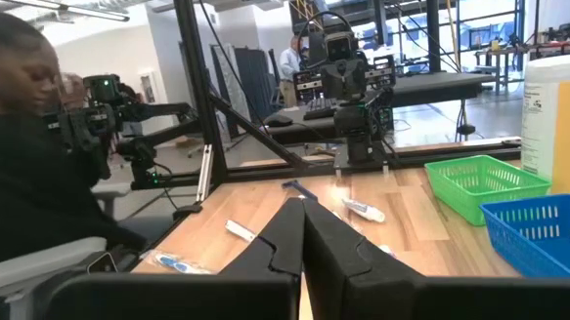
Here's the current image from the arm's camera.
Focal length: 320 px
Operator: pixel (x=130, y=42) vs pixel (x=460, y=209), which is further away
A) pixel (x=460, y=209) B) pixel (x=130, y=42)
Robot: B) pixel (x=130, y=42)
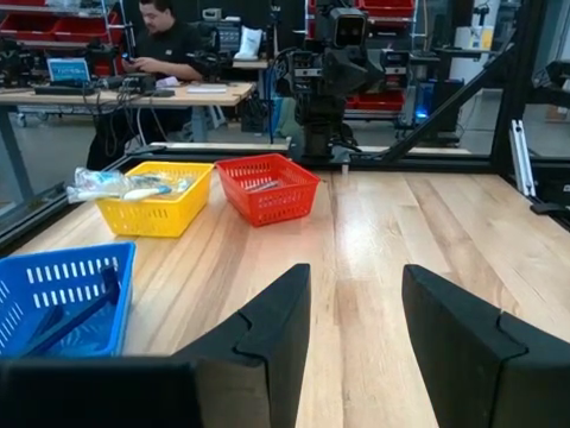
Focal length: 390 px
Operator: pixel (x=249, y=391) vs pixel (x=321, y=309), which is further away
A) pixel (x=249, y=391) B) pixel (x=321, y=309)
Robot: B) pixel (x=321, y=309)
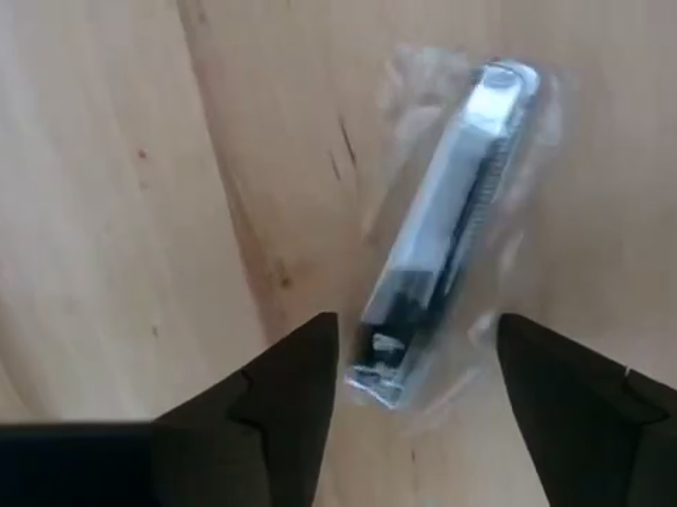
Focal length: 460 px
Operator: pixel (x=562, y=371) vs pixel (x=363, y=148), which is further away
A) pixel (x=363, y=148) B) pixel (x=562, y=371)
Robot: A) pixel (x=363, y=148)
